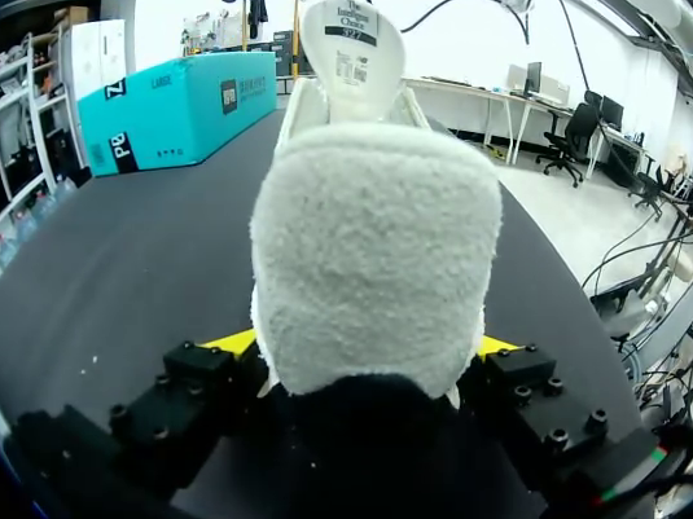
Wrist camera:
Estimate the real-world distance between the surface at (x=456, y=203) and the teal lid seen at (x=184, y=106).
roughly 37.3 centimetres
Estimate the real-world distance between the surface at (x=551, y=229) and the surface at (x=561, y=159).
roughly 149.3 centimetres
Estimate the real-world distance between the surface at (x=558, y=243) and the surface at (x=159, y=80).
roughly 202.9 centimetres
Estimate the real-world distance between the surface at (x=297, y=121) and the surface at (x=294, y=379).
roughly 9.9 centimetres
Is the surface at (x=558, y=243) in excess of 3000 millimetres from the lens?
no
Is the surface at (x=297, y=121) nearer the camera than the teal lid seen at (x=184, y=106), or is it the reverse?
The surface at (x=297, y=121) is closer to the camera.
